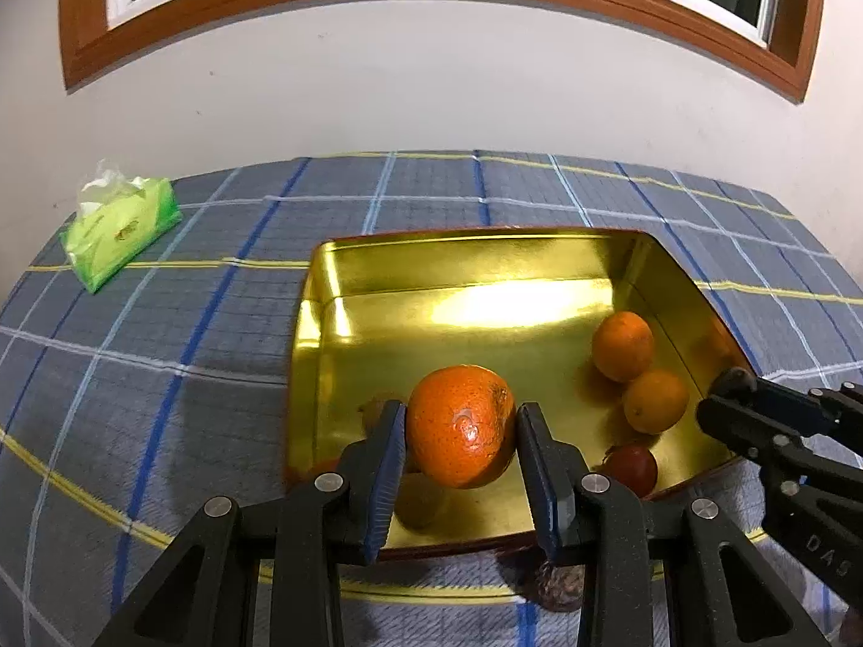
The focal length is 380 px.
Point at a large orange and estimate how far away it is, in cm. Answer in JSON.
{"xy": [462, 435], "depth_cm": 10.3}
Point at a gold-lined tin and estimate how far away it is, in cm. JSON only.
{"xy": [336, 291], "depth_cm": 24.0}
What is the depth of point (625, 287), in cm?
27.8
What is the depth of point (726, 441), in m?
0.122
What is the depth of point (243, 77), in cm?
42.8
